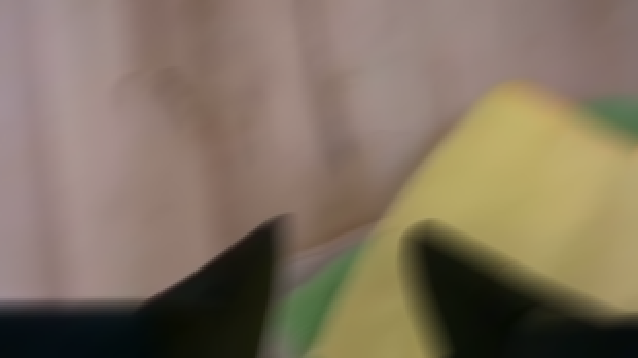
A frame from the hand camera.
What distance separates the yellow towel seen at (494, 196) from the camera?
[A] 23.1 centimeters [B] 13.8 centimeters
B
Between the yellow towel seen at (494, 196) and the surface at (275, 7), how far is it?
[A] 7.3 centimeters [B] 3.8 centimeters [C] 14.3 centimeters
C
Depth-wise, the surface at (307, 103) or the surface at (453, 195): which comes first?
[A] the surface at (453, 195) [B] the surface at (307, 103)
A
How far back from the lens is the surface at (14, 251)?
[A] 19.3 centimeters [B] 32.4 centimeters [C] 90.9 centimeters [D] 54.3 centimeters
A
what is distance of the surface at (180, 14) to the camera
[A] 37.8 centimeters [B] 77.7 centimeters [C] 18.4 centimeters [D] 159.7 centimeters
C
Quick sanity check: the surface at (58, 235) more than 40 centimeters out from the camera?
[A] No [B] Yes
A
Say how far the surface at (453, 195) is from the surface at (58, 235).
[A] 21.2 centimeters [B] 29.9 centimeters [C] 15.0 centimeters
A
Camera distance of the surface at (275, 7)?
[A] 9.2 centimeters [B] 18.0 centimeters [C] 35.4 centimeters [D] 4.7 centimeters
B
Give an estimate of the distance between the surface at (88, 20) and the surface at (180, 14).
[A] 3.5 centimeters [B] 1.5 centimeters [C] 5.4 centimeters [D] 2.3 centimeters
C
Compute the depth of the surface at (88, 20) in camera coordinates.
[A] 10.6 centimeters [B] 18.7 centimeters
B
